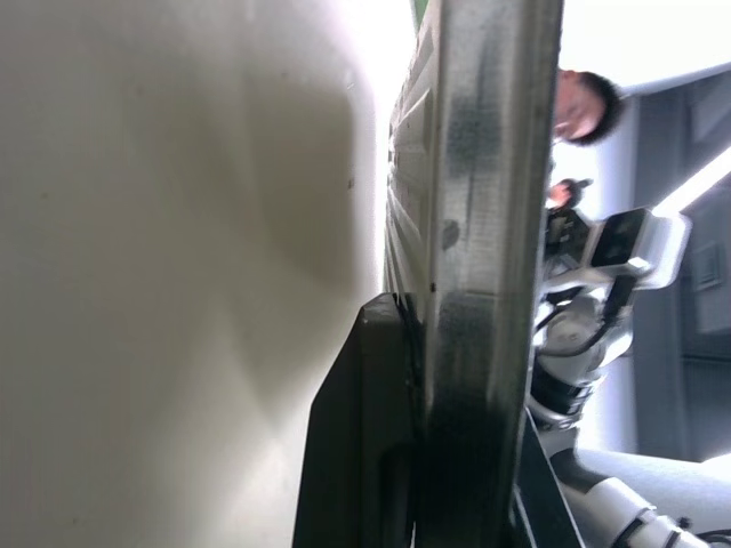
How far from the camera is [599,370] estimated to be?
362 millimetres

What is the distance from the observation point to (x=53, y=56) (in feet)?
0.196

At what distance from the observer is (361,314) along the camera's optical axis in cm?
8.4

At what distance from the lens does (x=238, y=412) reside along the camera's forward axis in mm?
101

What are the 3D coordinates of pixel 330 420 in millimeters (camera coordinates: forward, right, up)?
(64, -5, -21)

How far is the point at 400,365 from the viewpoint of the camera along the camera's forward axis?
67 mm

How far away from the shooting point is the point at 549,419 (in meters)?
0.393

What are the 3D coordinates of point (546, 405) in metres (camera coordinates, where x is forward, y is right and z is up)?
(0.395, 0.160, -0.115)

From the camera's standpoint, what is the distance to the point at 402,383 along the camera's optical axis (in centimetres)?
6.5

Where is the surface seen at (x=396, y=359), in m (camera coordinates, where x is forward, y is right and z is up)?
(0.068, 0.005, -0.013)

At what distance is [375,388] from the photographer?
6.5 centimetres

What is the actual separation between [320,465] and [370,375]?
0.047 ft

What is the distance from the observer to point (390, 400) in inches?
2.50
